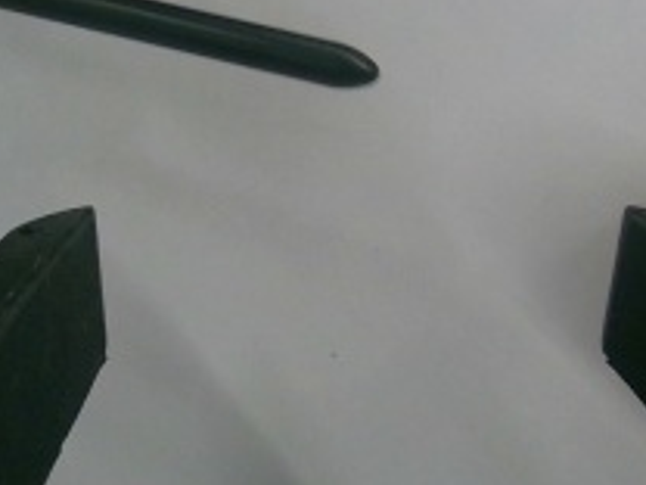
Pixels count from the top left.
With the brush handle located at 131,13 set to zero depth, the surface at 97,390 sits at 48mm.
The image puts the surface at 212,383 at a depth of 166mm.
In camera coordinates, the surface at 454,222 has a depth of 217mm.
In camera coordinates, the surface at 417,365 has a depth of 187mm.
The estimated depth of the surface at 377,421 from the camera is 175mm.
